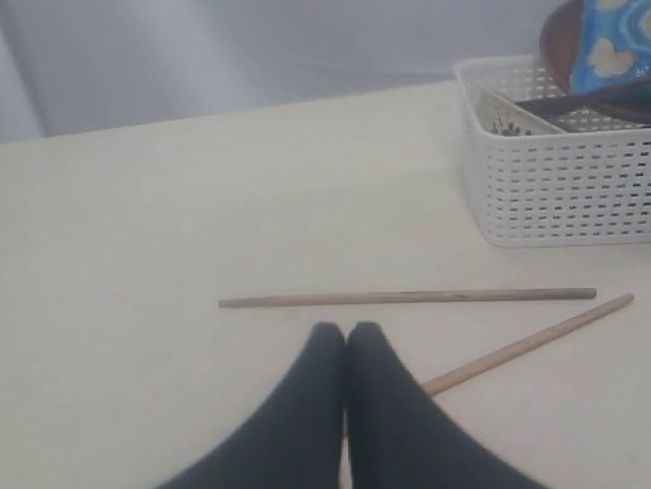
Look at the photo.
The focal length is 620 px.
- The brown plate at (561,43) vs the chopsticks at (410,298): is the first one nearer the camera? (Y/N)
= N.
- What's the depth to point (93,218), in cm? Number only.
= 52.9
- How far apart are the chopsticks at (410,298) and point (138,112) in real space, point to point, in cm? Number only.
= 45.1
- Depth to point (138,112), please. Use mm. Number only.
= 715
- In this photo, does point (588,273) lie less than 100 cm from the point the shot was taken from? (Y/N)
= Y.
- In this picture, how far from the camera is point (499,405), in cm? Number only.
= 33.2
